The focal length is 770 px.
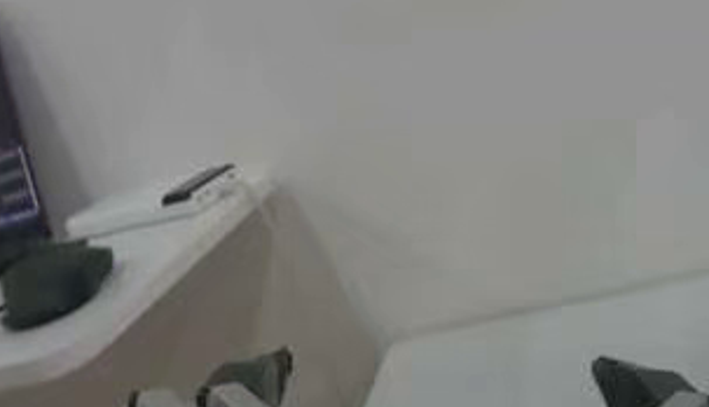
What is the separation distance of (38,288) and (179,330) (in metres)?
0.33

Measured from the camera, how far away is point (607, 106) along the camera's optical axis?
676 mm

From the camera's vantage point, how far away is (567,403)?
59.3 centimetres

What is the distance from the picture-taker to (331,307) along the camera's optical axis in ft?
2.68

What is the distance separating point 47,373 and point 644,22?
1.754 feet

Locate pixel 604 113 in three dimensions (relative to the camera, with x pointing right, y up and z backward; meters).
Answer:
(0.227, 0.081, -0.678)

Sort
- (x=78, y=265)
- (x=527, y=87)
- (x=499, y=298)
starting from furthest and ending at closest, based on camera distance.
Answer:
(x=499, y=298) > (x=527, y=87) > (x=78, y=265)

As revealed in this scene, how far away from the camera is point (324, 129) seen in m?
0.76

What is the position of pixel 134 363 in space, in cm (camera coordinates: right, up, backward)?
(-25.0, -18.3, -91.1)

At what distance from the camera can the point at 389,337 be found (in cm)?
80.8

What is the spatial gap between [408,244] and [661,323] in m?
0.25

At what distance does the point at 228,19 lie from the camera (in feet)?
2.47

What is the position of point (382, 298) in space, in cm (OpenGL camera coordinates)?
(3.0, -9.7, -79.6)

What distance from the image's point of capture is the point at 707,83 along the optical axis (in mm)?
646

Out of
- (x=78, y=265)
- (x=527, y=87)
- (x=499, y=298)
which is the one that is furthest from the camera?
(x=499, y=298)

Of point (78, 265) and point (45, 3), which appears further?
point (45, 3)

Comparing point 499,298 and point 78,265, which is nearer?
point 78,265

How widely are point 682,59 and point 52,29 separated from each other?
0.62m

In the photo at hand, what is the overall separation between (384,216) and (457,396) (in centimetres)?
19.6

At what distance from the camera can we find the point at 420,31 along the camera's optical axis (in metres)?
0.70

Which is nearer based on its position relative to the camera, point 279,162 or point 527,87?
point 527,87

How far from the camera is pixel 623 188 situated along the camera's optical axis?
69.3 centimetres

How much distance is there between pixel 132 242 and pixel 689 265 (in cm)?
51.0
